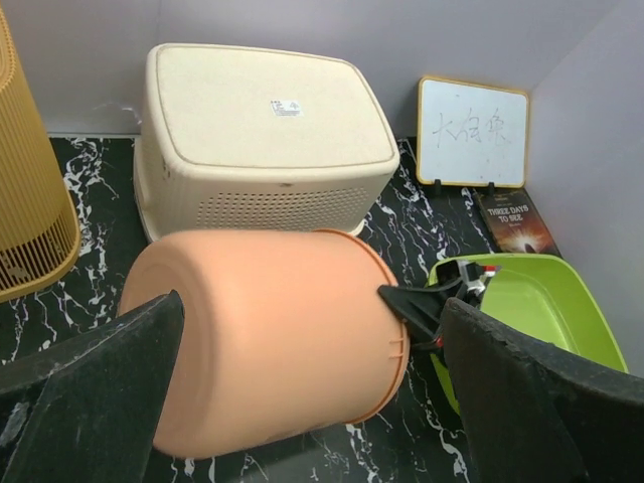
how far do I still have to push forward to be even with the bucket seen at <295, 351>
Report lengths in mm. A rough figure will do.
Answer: The bucket seen at <295, 351> is 90 millimeters ahead.
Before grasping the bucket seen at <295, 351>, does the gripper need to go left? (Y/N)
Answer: Y.
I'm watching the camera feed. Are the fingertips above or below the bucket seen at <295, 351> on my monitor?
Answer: In the 2D image, the fingertips are above the bucket seen at <295, 351>.
